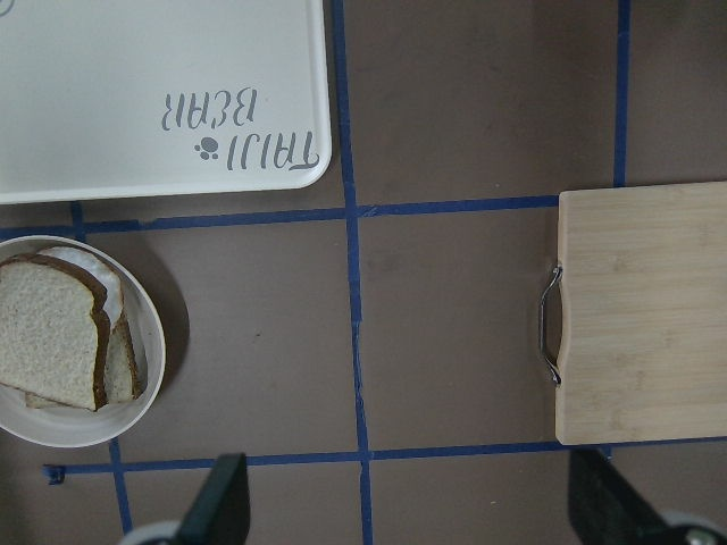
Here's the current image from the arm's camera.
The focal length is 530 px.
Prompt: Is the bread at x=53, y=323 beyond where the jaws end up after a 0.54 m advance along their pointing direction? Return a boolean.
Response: false

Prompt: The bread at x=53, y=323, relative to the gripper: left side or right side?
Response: I'd say left.

